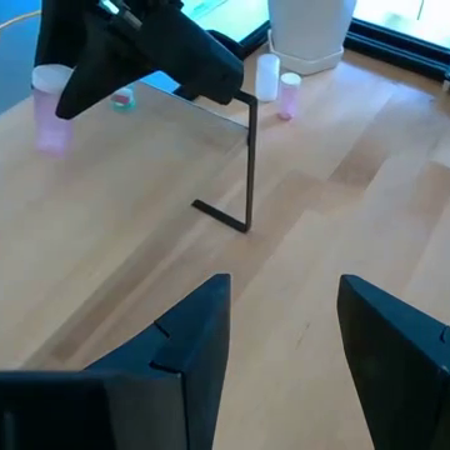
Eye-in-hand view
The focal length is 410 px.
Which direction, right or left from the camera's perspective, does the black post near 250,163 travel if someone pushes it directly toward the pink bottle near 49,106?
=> left
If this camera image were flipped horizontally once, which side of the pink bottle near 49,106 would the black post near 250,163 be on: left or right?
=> left
